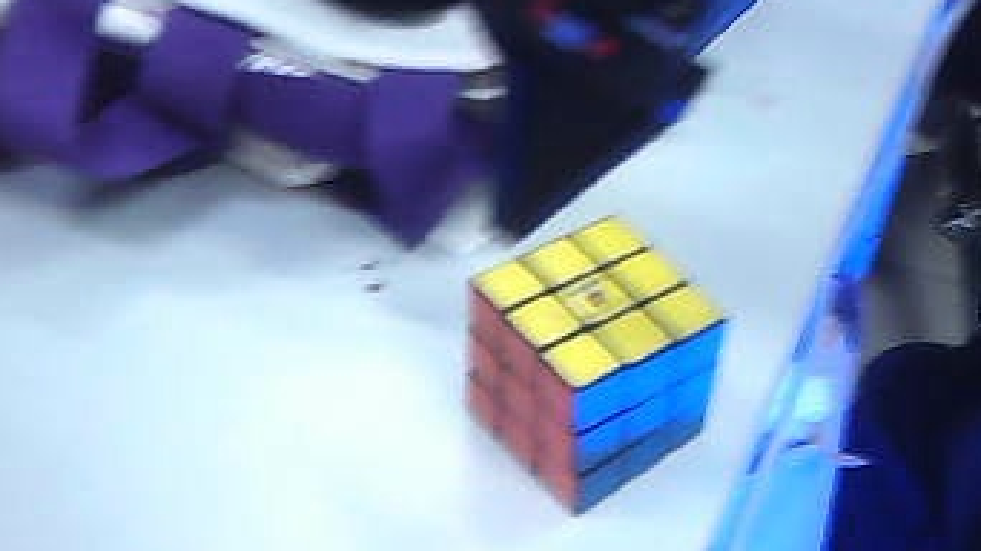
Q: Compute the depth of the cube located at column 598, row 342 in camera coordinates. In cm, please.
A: 38.0
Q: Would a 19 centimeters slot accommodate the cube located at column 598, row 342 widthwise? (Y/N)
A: Y
